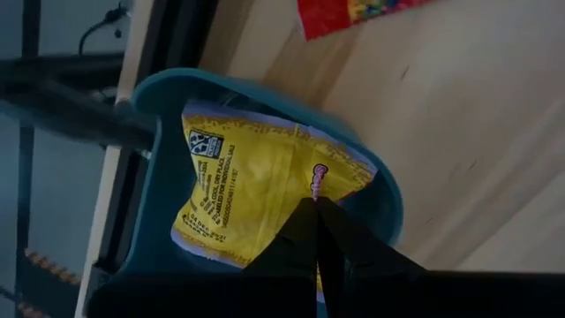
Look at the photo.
1. Distance of the point at (303, 178) from the lens?
Around 10.2 centimetres.
2. Of the two, the yellow candy packet near (243, 186) and the point at (101, 75), which is closest to the camera?
The yellow candy packet near (243, 186).
3. The teal bin near (146, 98) — depth?
Around 10.1 centimetres.
4. Give me the range from the camera to the point at (103, 271).
Around 19.0 centimetres.
5. Camera distance of the point at (340, 156)?
Around 10.4 centimetres.
6. Which is nearer in depth, the point at (366, 159) or the point at (149, 215)?
The point at (366, 159).
7. How far from the camera would you say the point at (132, 149) is?
Around 15.2 centimetres.
